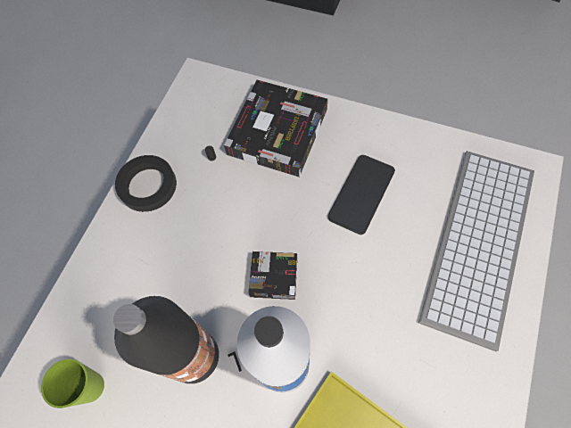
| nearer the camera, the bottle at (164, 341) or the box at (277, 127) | The bottle. |
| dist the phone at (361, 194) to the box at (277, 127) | 0.214 m. |
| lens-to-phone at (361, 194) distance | 0.872 m. |
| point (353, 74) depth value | 1.913 m. |
